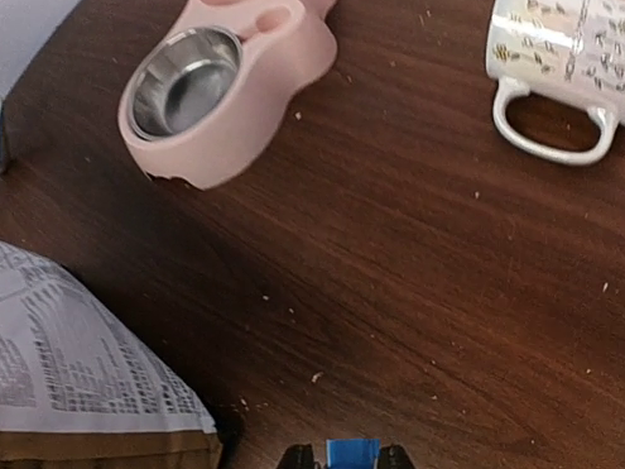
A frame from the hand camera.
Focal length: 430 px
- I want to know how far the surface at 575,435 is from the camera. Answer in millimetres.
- Roughly 203 millimetres.
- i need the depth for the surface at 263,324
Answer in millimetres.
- Depth: 294 millimetres.
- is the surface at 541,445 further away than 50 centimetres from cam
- No
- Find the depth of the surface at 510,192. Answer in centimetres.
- I'd say 26.7 centimetres.
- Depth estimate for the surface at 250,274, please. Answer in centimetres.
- Roughly 31.0 centimetres from the viewpoint.
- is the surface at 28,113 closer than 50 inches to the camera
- Yes
